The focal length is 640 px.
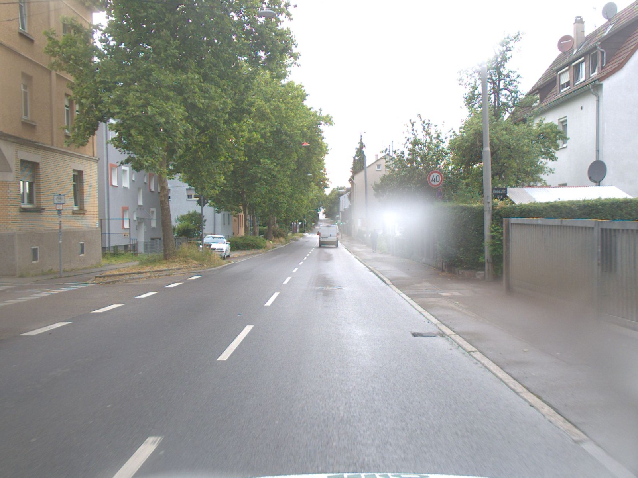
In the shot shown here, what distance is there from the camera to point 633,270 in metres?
9.30

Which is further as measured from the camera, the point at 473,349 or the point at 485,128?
the point at 485,128

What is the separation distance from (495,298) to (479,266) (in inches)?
209

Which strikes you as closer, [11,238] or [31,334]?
[31,334]

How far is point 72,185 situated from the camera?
98.4 ft

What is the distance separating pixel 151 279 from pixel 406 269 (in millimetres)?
9751

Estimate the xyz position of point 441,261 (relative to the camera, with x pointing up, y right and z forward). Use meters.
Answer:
(-0.83, 4.80, 25.12)

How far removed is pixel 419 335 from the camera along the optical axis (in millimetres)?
10203

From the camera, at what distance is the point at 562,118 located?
29.7 meters

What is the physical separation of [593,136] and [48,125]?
22.7 m

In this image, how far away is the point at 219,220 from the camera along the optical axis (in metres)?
70.9

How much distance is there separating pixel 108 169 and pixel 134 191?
241 inches

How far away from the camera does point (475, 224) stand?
19608mm

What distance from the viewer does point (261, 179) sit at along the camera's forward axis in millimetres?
49862

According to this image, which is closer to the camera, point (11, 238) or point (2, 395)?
point (2, 395)

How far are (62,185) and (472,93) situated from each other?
18200mm

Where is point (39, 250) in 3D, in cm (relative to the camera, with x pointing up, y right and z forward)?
(-44, -1120, 2629)

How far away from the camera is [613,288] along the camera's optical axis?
32.6 feet

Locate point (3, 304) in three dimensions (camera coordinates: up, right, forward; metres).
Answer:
(-1.51, -7.56, 15.76)

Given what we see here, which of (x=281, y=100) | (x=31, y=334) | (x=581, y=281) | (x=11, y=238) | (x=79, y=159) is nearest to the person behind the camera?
(x=31, y=334)

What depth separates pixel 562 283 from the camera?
12211 mm

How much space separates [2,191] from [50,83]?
588 centimetres

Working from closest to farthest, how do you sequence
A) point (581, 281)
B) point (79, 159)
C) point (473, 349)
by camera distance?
point (473, 349) → point (581, 281) → point (79, 159)
